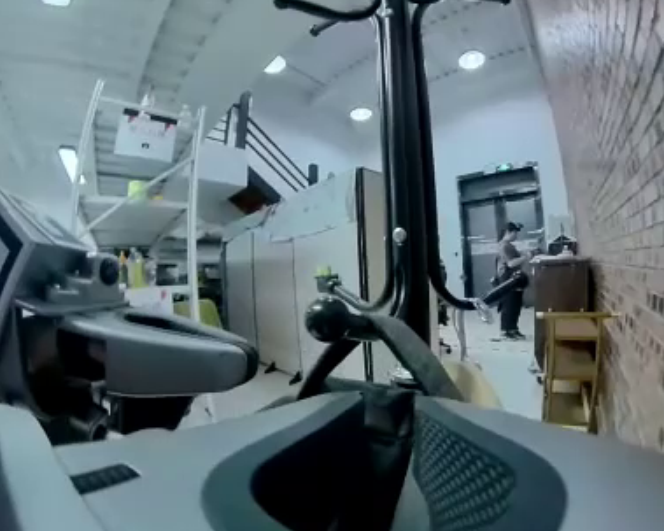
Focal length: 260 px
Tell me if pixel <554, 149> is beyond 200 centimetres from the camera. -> Yes
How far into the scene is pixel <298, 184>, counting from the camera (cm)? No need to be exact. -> 483 centimetres, roughly.
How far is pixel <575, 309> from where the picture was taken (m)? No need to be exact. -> About 1.36 metres from the camera.
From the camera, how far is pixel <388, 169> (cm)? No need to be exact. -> The camera is 23 centimetres from pixel <388, 169>.
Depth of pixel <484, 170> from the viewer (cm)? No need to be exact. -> About 413 centimetres from the camera.
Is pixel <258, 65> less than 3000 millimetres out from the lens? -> Yes
